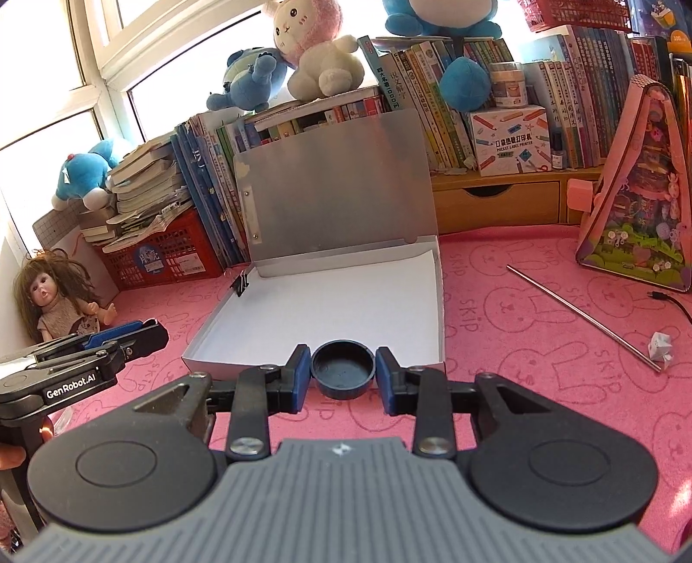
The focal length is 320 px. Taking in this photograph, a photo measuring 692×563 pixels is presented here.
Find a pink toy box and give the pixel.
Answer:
[640,195]

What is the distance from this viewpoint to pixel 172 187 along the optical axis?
1.642 ft

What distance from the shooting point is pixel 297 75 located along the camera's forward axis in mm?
465

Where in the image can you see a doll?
(56,303)

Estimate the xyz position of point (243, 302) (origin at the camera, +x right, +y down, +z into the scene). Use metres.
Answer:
(-0.148, 0.042, 0.470)

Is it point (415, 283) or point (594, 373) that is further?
point (415, 283)

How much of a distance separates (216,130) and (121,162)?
0.756 feet

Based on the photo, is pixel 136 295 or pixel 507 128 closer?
pixel 507 128

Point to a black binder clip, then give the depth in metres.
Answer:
(240, 284), 0.475 metres

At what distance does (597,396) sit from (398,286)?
10.72 inches

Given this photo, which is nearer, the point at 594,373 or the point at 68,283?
the point at 594,373

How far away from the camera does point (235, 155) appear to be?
50.0cm

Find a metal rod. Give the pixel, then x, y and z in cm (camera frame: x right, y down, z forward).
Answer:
[587, 317], at (26.0, 4.5, 26.8)

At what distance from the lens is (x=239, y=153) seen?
49.7cm

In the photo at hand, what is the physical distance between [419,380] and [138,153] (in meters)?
0.60

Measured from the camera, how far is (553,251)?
379 millimetres

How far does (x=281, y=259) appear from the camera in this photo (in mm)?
502

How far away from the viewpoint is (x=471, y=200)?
0.44 metres

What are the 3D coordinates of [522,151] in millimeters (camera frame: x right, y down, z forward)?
(259, -178, 387)

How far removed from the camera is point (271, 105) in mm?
514

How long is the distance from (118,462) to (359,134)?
1.501 feet
